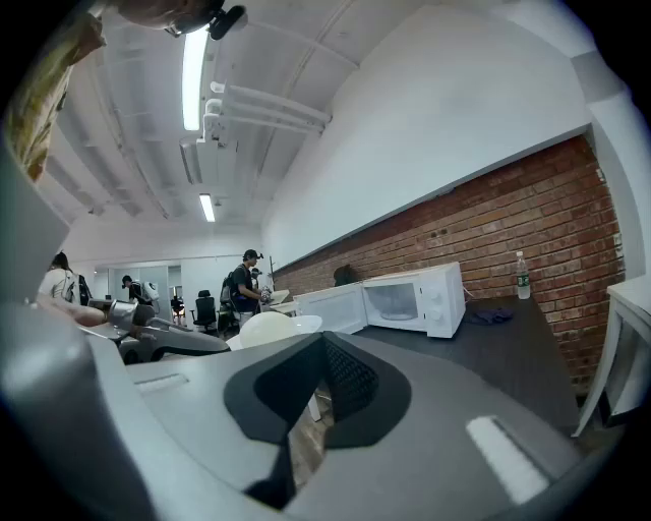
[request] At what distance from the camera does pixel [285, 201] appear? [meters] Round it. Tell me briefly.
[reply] Estimated at 2.8 m.
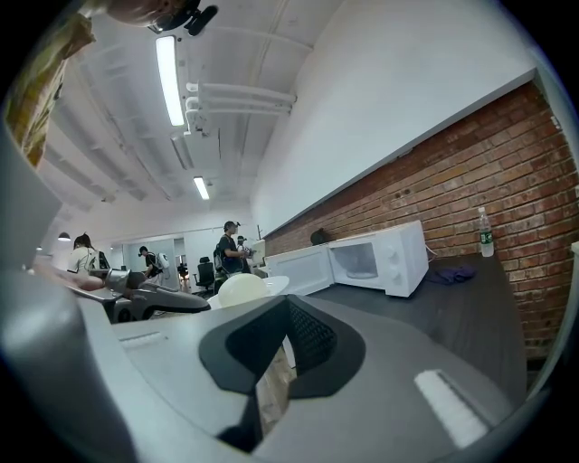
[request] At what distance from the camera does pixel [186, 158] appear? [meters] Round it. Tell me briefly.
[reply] Estimated at 2.1 m.
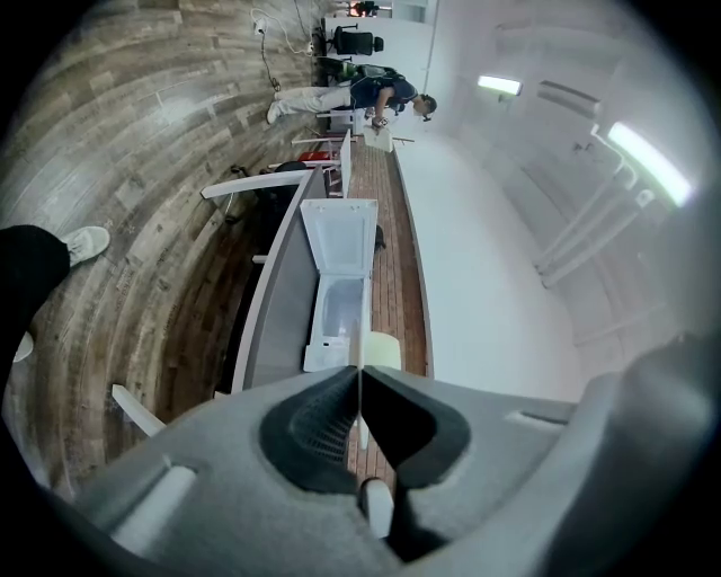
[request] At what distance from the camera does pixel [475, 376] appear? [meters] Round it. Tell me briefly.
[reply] Estimated at 0.9 m.
